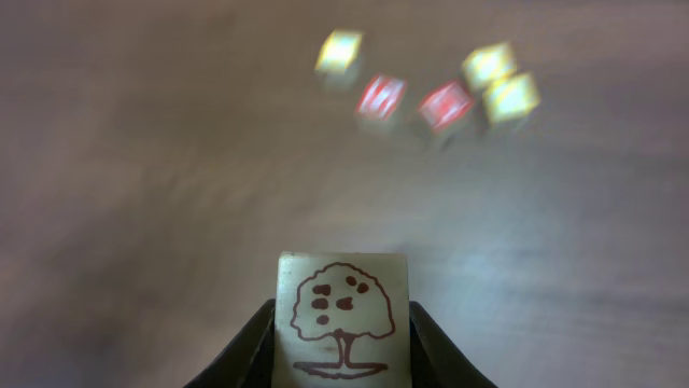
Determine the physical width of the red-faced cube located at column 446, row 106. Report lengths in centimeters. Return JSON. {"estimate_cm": 4.3}
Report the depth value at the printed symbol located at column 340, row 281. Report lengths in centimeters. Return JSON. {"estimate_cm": 8.4}
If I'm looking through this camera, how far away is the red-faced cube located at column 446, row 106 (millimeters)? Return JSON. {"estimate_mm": 285}
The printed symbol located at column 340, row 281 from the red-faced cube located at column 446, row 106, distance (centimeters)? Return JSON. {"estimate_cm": 23.7}
